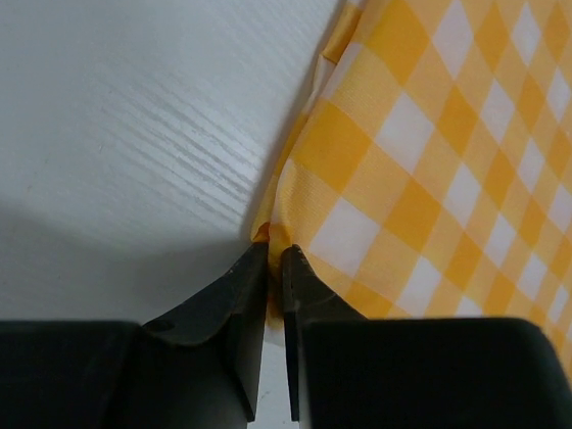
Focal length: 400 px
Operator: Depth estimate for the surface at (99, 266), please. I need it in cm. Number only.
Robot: 12.3
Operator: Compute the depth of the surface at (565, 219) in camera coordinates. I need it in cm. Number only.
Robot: 26.1
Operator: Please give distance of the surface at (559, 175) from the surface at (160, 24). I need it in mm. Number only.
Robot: 250
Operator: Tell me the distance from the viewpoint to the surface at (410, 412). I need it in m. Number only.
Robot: 0.030
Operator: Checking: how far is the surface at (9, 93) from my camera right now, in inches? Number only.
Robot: 4.1
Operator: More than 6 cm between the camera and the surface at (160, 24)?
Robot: Yes
